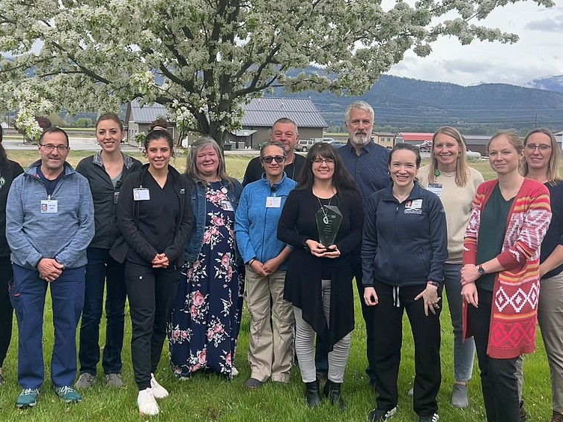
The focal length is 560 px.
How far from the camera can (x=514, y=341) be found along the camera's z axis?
4.47m

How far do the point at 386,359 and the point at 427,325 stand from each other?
514mm

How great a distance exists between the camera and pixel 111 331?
5.93 meters

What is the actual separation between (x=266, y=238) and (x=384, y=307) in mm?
1390

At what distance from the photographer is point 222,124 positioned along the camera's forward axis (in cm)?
721

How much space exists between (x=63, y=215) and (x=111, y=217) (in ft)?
1.80

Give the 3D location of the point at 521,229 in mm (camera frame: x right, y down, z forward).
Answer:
(1809, 132, 4443)

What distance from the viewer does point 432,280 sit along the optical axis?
16.5ft

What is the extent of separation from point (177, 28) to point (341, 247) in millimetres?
3096

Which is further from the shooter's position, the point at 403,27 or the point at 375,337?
the point at 403,27

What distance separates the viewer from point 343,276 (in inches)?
217

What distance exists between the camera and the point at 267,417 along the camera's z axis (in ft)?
17.2

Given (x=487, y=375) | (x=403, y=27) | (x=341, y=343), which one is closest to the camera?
(x=487, y=375)

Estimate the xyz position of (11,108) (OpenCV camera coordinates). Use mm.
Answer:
(-2740, -1035, 5423)

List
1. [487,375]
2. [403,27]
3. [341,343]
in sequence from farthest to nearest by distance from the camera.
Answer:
[403,27], [341,343], [487,375]

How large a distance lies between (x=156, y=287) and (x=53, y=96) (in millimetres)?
2269

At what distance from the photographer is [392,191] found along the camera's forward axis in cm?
519

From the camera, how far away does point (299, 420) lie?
5178 millimetres

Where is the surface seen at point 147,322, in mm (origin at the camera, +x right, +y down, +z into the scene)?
(-1323, 1102, 5494)

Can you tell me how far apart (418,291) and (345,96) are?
3478mm

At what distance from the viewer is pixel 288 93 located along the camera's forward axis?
24.7 feet

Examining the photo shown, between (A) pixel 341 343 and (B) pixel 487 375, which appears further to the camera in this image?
(A) pixel 341 343

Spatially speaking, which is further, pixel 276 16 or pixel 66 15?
pixel 276 16
